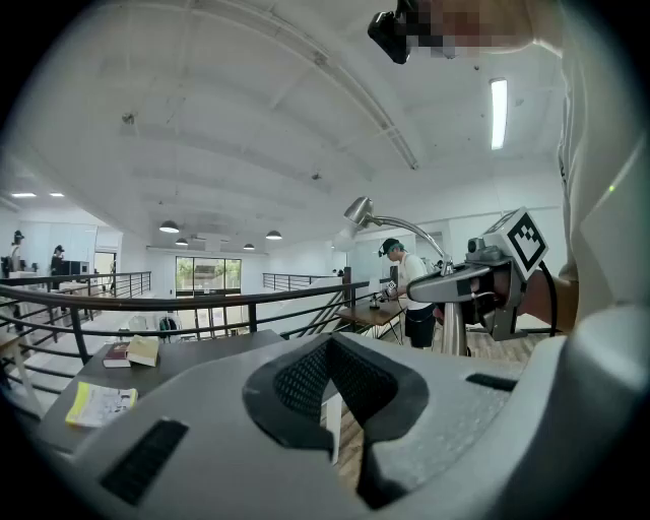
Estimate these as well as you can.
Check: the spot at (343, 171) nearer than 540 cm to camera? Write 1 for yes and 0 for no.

1

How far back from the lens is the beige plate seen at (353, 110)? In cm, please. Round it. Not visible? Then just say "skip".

skip

